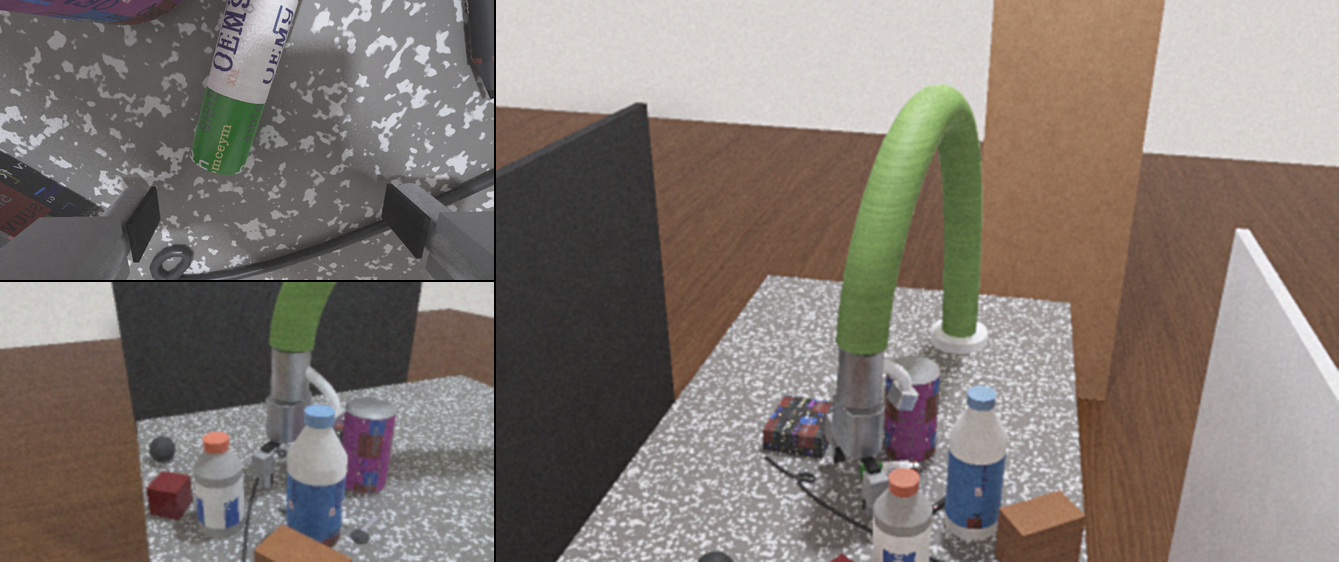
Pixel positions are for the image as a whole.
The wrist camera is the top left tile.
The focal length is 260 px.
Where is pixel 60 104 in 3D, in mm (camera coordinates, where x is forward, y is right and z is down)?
(104, -74, -14)

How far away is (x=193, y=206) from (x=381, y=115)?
0.088 m

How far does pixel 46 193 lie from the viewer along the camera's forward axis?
108 mm

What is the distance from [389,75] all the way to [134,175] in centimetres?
11.1

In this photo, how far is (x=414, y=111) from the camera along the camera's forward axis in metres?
0.103

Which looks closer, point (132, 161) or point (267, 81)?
point (267, 81)

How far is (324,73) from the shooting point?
9.8 cm

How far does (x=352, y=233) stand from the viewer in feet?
0.393

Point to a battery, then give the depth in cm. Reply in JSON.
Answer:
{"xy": [240, 81], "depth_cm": 7.9}

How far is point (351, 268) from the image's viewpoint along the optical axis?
5.16 inches

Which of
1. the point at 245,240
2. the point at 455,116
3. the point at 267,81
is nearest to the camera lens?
the point at 267,81

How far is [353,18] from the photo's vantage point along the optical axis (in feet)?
0.300

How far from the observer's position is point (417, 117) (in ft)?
0.340

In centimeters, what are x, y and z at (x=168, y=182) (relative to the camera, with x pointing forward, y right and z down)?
(11.5, -3.5, 1.9)

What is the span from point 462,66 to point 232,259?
0.416 ft

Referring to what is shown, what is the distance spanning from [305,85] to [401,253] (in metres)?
0.096

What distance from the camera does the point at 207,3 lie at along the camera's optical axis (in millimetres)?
91

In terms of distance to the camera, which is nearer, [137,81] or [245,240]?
[137,81]
